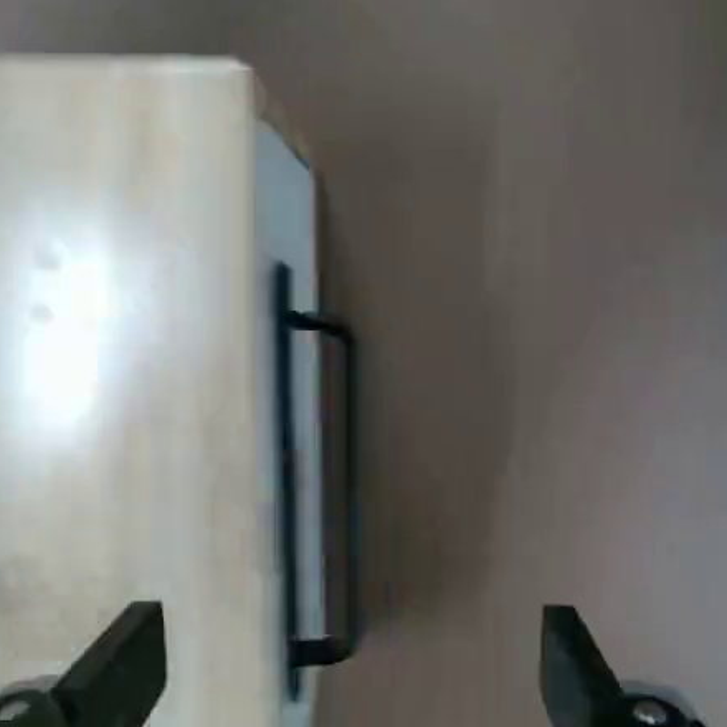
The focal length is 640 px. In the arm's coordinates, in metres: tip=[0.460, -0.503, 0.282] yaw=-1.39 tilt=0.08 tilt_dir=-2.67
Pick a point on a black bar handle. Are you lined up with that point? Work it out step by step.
Black bar handle: at (306, 651)
Spot straight below the gripper: (376, 398)
Offset right in the picture ≈ -0.032 m
Offset up in the picture ≈ -0.090 m
Picture right, in the arm's axes = (cos(yaw), sin(yaw)) = (cos(-1.39), sin(-1.39)) = (0.180, -0.984)
Picture up, in the arm's axes = (-sin(yaw), cos(yaw)) = (0.984, 0.180)
Move = offset right × picture right + offset up × picture up = -0.032 × (0.180, -0.984) + (-0.090) × (0.984, 0.180) = (-0.094, 0.015) m
Target = tip + move = (0.460, -0.503) + (-0.094, 0.015) = (0.366, -0.488) m
Length of the move = √((-0.094)² + 0.015²) = 0.095 m
Lined up (within 0.02 m)? 0.095 ≥ 0.02, so no
